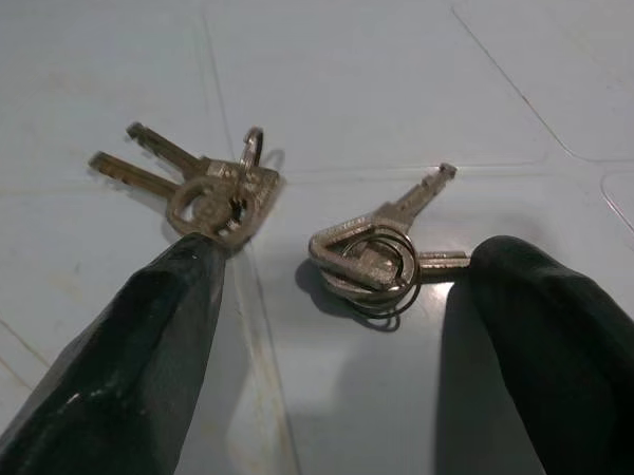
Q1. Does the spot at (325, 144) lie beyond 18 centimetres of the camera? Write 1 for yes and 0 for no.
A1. 0

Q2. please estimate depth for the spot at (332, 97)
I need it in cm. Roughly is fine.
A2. 15 centimetres

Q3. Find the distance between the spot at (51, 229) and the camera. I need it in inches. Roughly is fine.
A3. 4 inches

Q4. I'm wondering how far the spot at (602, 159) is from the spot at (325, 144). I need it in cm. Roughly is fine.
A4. 9 centimetres

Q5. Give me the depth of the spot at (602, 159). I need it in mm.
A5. 135 millimetres

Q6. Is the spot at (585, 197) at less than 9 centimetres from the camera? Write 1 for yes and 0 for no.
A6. 0

